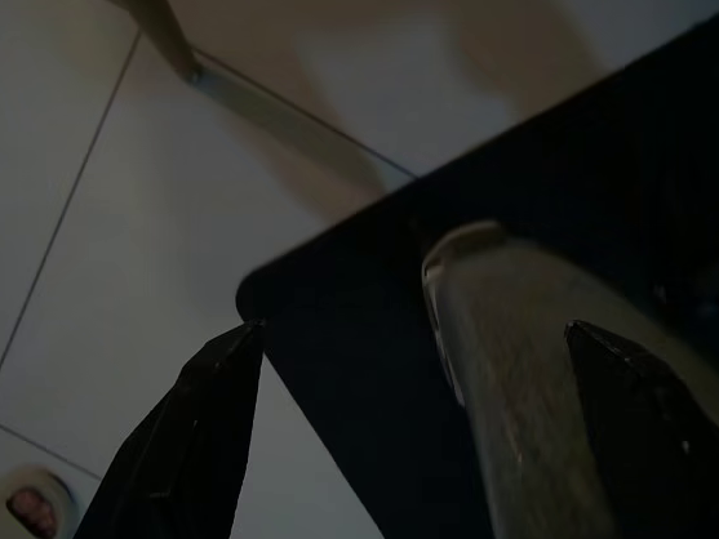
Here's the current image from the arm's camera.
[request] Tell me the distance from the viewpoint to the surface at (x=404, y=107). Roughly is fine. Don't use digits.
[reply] Six hundred four millimetres
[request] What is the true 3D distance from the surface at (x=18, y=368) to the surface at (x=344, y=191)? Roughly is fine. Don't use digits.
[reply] Four hundred eighty-two millimetres
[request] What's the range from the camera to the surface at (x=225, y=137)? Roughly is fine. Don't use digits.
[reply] Six hundred twenty-four millimetres
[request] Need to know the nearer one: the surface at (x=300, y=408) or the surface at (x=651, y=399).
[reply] The surface at (x=651, y=399)
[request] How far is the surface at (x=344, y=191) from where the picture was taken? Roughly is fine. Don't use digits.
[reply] Six hundred nineteen millimetres
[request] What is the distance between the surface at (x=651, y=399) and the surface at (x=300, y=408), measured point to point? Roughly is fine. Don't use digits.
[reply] Six hundred eight millimetres
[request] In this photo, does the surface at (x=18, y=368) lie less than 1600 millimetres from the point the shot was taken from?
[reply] Yes
